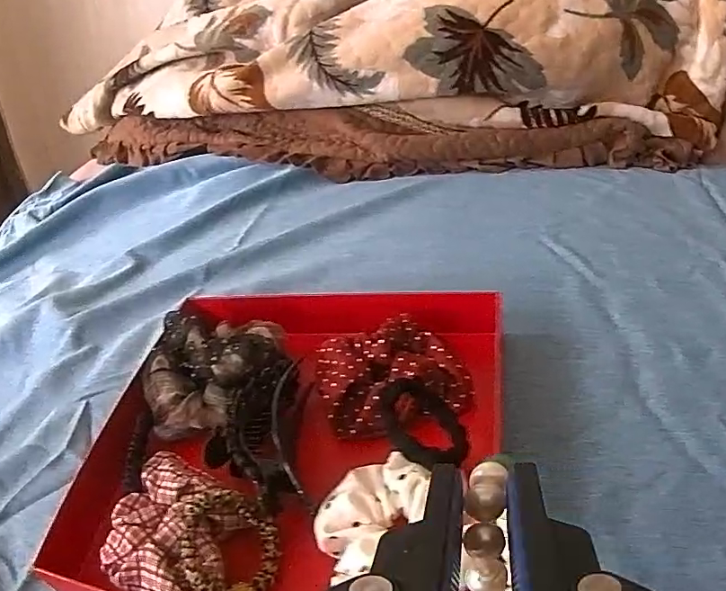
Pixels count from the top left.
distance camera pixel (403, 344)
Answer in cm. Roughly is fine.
about 33 cm

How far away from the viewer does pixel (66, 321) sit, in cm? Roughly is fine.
about 46 cm

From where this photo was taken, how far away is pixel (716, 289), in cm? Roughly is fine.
about 37 cm

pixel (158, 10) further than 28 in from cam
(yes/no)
yes

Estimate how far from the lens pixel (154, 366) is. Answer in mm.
about 338 mm

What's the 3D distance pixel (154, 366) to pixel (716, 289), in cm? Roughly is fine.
about 41 cm

